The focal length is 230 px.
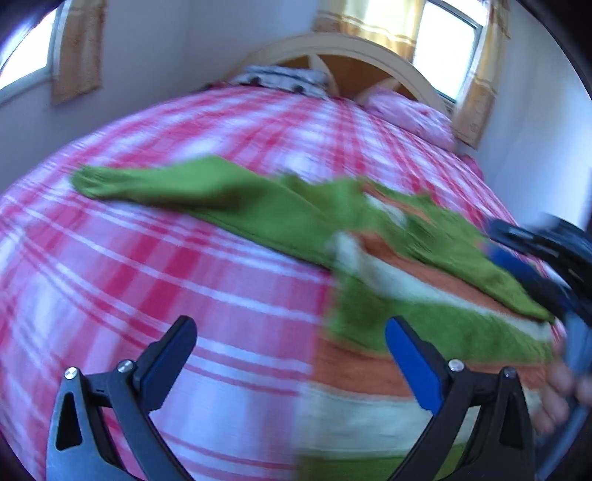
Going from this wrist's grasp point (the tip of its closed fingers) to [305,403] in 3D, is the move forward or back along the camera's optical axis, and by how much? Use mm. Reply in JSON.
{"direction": "back", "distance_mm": 23}

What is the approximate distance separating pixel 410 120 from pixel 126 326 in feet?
4.70

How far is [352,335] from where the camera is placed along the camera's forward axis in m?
0.14

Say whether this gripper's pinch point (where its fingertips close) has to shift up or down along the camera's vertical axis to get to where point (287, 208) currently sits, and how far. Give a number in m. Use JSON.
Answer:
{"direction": "up", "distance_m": 0.072}

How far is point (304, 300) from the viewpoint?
16.7 centimetres

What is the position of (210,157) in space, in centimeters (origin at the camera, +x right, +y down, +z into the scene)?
(-9.2, -11.1, 23.8)

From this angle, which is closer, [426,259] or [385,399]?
[385,399]

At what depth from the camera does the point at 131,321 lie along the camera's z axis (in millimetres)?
124

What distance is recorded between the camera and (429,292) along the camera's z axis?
169mm

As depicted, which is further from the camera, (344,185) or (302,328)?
(344,185)

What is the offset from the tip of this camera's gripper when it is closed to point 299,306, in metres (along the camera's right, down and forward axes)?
(0.007, 0.005, 0.032)

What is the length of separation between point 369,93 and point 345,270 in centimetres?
168.7

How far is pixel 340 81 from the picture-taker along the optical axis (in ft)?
4.11

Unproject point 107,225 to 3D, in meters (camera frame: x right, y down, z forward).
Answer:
(-0.186, -0.027, 0.177)

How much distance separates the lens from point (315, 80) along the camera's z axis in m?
1.09

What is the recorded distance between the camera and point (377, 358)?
13.4 cm

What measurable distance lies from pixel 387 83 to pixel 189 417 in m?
1.85

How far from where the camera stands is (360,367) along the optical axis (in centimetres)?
12.8

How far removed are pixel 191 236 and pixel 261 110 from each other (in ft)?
1.90

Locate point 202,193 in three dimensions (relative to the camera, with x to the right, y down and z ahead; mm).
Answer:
(-79, -53, 191)

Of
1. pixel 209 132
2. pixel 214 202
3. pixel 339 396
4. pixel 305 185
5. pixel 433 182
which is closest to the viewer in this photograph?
pixel 339 396

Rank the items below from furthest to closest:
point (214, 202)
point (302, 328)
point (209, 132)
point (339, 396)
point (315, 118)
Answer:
1. point (315, 118)
2. point (209, 132)
3. point (214, 202)
4. point (302, 328)
5. point (339, 396)

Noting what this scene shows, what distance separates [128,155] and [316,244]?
346 mm

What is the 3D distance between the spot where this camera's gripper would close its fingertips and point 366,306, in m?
0.06

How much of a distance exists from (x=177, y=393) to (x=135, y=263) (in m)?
0.11

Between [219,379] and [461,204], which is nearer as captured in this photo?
[219,379]

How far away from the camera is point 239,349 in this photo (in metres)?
0.13
